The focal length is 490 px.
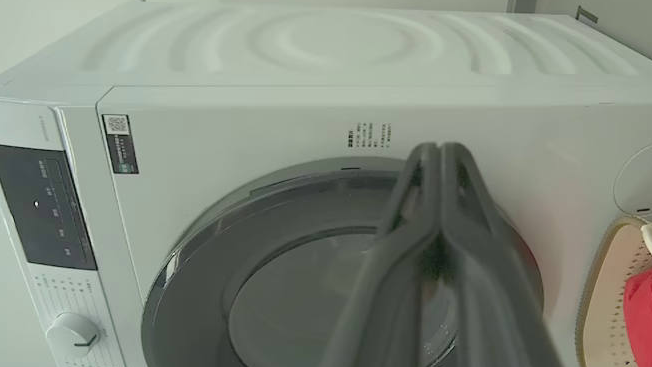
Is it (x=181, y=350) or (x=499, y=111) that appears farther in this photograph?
(x=181, y=350)

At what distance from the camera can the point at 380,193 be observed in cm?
48.7

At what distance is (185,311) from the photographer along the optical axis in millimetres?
583

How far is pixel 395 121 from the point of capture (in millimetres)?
517

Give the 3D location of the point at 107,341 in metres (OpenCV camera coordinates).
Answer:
(-0.270, 0.198, 0.687)

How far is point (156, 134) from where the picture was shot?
542mm

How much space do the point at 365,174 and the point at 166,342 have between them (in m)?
0.295

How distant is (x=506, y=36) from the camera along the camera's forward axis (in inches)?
26.91

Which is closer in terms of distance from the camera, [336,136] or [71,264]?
[336,136]

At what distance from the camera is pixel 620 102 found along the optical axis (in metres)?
0.491

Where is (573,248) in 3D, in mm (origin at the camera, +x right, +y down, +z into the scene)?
(318, 86, 591)

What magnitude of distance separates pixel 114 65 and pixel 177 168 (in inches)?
6.07

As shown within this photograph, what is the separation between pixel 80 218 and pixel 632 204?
0.649m

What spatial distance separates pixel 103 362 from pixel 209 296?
233 millimetres

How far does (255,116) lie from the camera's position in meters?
0.529

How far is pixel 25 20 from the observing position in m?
1.163

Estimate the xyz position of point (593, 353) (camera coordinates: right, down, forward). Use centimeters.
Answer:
(37.2, 24.1, 63.9)

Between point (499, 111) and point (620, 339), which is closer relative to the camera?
point (499, 111)

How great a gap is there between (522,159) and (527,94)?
0.077m

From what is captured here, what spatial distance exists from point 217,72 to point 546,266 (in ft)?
1.546

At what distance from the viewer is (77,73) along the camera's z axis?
1.931ft
